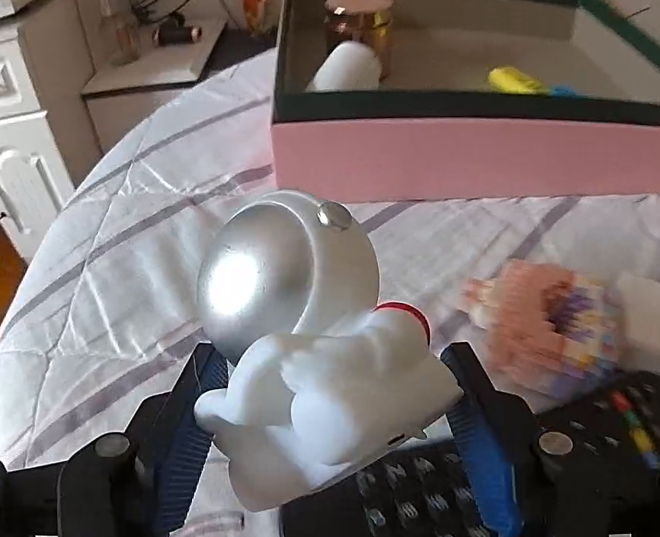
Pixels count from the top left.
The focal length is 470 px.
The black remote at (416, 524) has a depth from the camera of 11 cm.
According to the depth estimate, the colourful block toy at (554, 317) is 15 cm from the camera.
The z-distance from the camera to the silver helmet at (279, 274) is 9 cm.
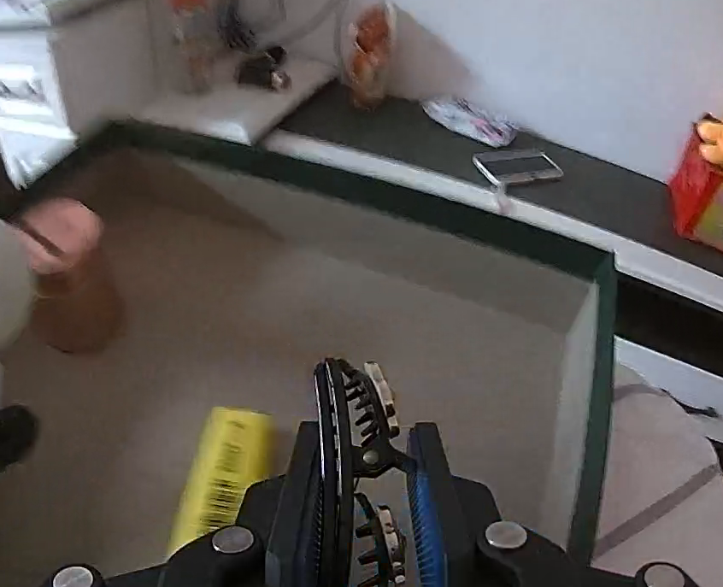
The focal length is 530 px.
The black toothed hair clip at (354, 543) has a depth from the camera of 9 cm.
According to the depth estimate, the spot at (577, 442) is 17 cm from the camera.
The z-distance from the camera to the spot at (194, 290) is 25 cm.
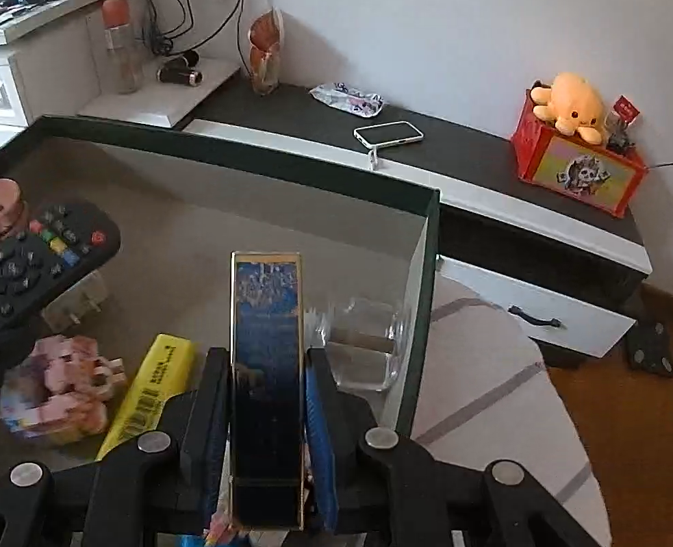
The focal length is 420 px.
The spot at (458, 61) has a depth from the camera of 95 cm.
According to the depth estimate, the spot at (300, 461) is 10 cm from the camera.
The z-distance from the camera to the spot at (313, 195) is 24 cm.
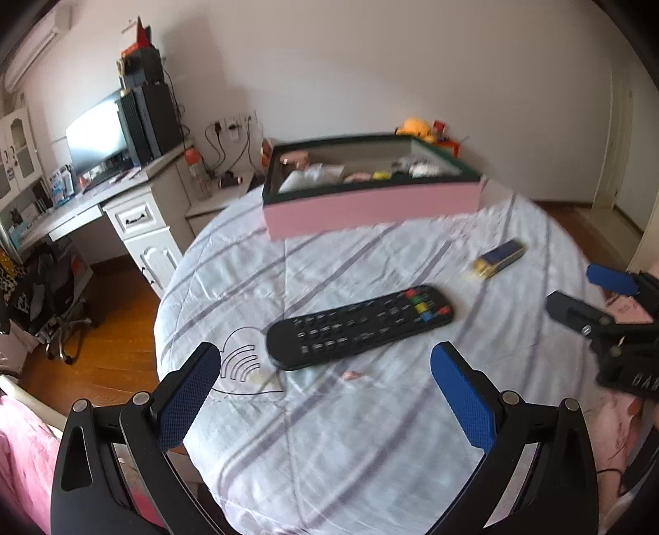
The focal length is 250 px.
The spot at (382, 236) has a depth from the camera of 28 cm.
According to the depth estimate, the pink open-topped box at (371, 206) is 28 cm from the camera.
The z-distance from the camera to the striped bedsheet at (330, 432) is 13 cm.
